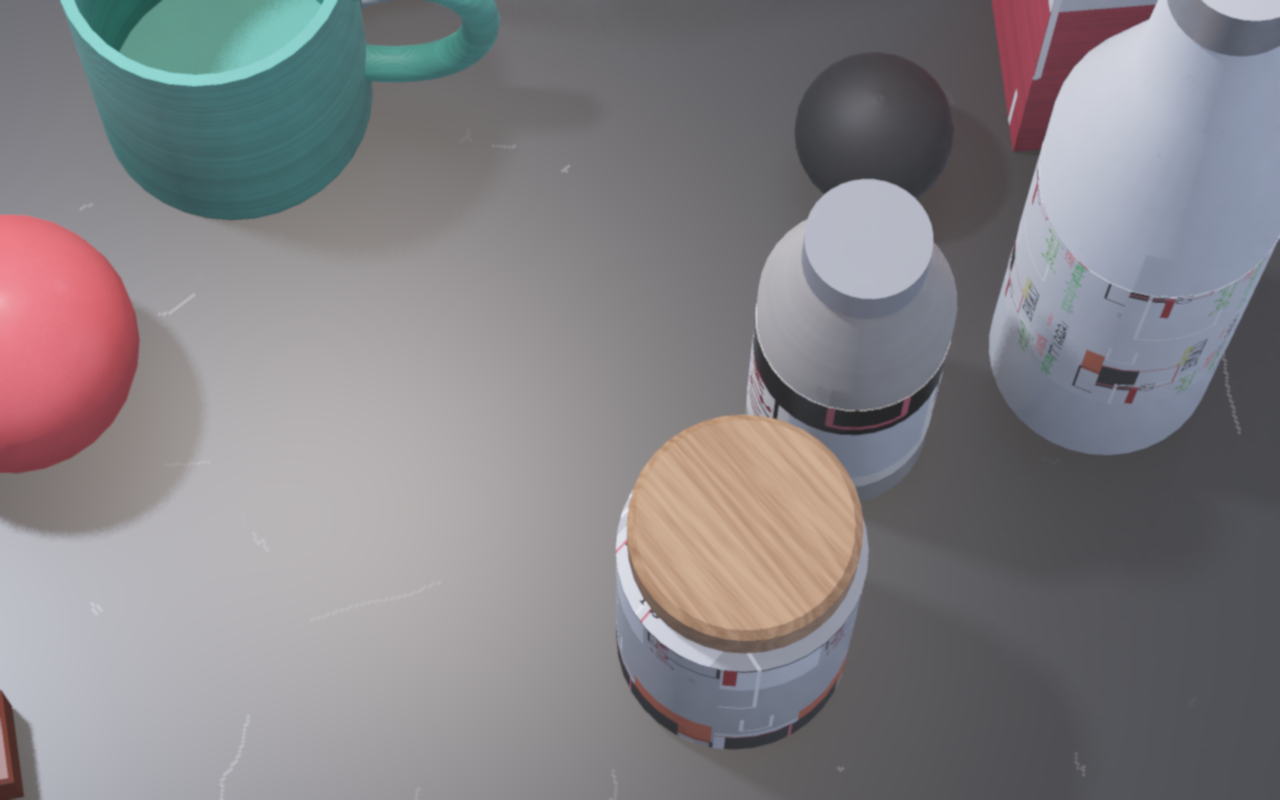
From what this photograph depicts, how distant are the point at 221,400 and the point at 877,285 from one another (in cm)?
20.9

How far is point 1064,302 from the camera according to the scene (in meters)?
0.83

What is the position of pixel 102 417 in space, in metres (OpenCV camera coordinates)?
(-0.137, 0.004, 0.870)

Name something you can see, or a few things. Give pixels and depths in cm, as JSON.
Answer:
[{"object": "bottle", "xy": [855, 330], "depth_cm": 80.3}, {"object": "ball", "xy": [874, 124], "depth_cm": 89.2}]

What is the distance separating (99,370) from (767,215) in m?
0.19

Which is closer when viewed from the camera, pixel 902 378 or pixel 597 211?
pixel 902 378

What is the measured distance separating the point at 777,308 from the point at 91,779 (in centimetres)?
21.9

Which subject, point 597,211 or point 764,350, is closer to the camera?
point 764,350

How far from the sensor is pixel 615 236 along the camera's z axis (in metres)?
0.93

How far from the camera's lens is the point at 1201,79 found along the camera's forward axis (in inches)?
28.48

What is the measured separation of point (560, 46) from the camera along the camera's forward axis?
0.95 meters

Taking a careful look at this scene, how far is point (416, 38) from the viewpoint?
946mm

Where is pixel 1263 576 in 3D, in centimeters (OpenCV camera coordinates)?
(16.4, 4.6, 89.5)

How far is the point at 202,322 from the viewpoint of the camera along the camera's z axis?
3.009ft

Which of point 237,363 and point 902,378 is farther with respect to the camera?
point 237,363

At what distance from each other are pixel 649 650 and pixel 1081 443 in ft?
0.49

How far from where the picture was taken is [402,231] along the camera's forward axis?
0.93 meters

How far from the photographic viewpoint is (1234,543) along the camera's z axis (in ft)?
2.95
